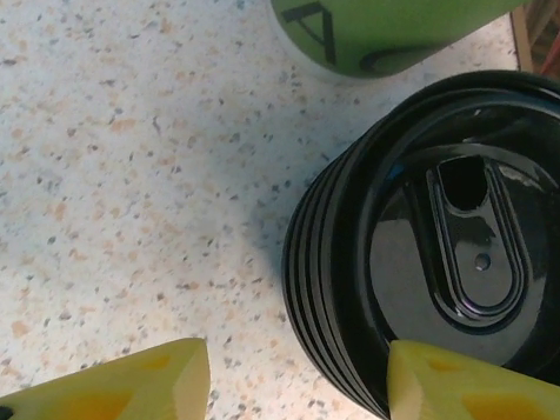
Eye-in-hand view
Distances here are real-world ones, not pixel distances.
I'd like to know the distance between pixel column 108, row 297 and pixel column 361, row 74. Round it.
11 cm
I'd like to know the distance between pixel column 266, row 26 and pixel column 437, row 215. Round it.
9 cm
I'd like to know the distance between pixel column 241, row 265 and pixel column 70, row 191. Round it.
6 cm
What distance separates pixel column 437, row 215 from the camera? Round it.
13 cm
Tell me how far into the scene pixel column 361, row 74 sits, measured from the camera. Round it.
15 cm
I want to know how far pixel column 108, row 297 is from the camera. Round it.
14 cm
